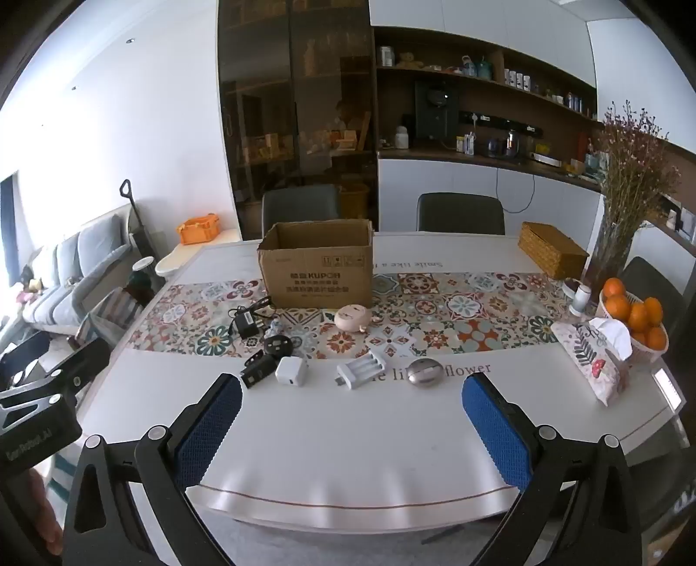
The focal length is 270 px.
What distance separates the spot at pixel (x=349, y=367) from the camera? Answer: Depth: 44.8 cm.
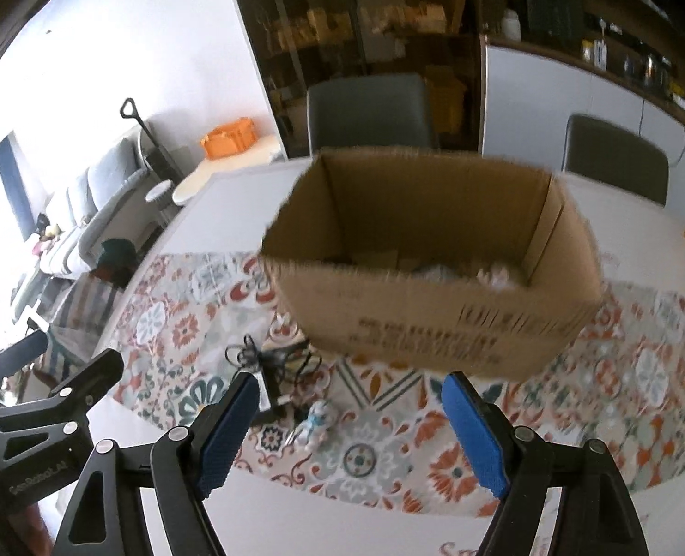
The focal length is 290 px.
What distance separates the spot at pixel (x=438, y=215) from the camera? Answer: Depth: 28.7 cm.
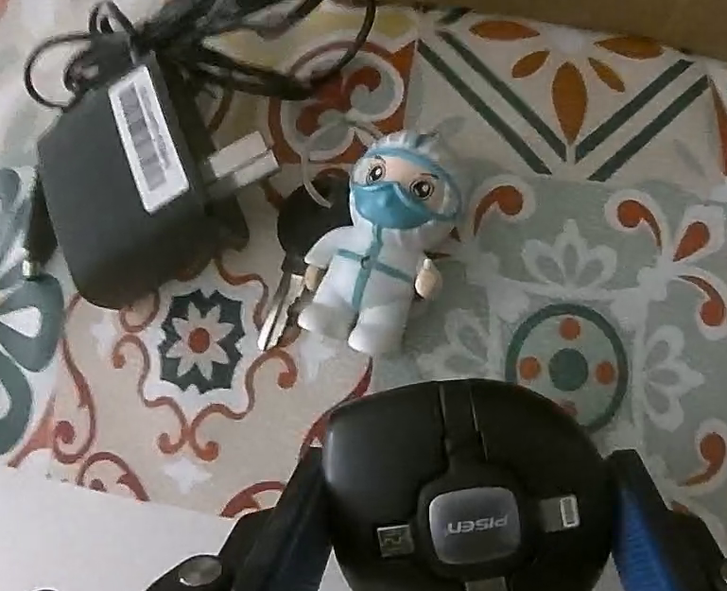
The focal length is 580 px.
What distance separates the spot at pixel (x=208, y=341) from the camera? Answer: Depth: 14.6 cm.
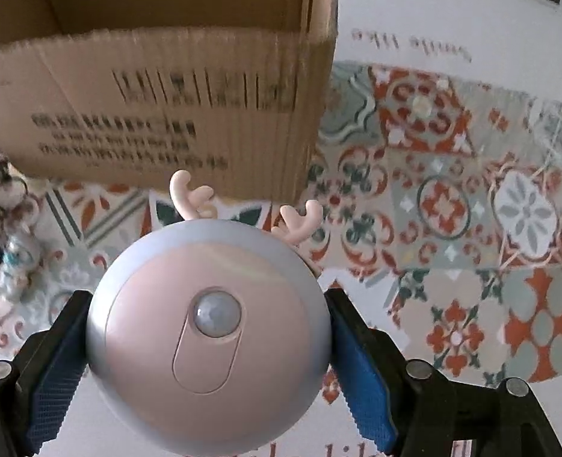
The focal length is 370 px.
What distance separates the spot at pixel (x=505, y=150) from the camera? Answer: Depth: 30.7 cm.
